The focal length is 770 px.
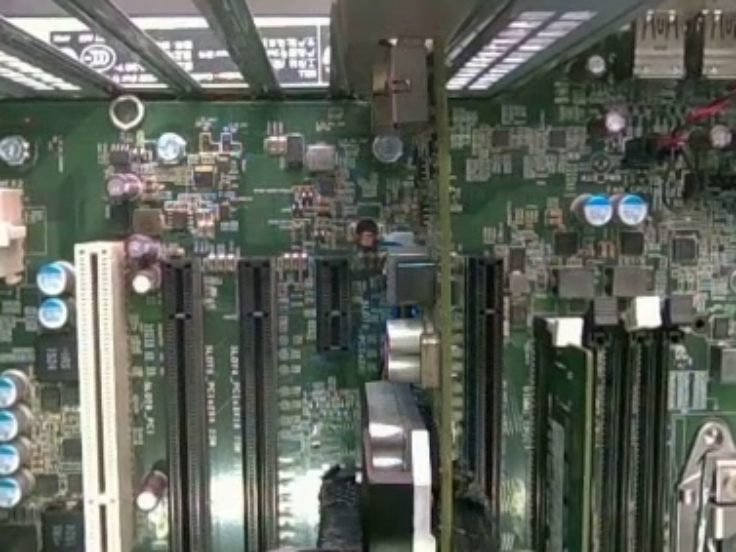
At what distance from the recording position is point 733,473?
0.710 ft

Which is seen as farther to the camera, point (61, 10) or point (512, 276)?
point (512, 276)

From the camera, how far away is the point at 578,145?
0.692ft

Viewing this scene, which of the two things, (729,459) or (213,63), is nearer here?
(213,63)

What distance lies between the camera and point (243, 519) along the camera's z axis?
0.704 ft

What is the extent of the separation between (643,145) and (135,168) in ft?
0.446

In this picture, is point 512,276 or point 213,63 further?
point 512,276

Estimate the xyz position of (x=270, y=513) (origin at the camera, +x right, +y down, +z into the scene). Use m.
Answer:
(-0.027, 0.066, 0.215)

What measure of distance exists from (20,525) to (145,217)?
92 millimetres

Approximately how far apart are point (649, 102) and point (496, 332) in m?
0.076

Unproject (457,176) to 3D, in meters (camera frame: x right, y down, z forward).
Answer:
(0.024, -0.027, 0.210)

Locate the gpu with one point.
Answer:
(399,473)

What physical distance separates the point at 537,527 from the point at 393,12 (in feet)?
0.517

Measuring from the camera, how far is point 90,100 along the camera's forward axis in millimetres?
204

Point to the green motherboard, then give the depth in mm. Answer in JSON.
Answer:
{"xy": [246, 180], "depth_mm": 207}

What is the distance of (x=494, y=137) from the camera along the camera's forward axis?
21.0 cm

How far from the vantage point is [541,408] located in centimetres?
21.2

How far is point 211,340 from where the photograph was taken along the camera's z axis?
210 millimetres

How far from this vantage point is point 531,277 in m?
0.214
